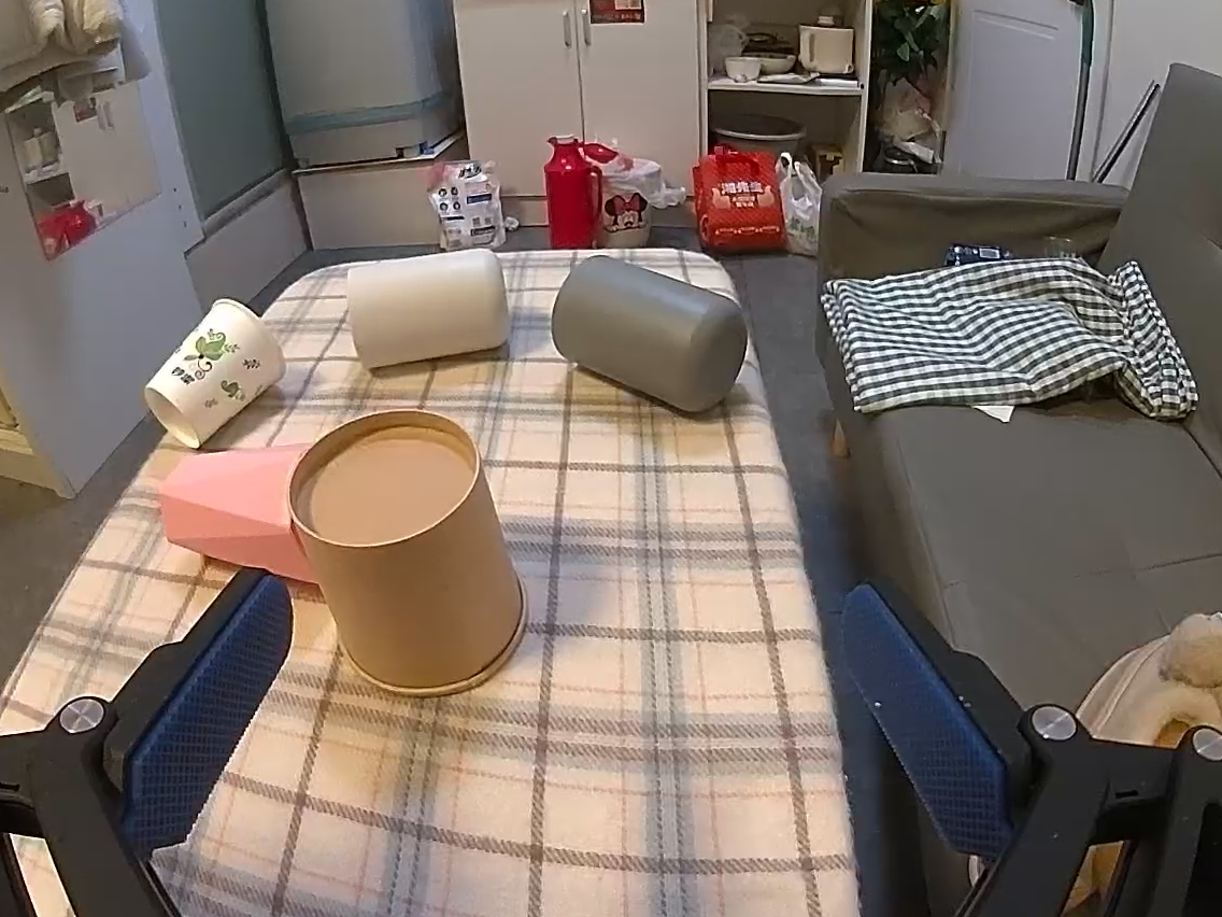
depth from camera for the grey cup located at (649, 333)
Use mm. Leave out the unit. 372
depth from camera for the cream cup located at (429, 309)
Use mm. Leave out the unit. 422
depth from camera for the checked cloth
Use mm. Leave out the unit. 718
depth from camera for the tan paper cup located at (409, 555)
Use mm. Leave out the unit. 210
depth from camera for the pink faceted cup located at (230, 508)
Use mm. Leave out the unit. 272
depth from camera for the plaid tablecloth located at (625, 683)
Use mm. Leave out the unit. 249
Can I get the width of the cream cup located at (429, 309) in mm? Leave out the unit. 70
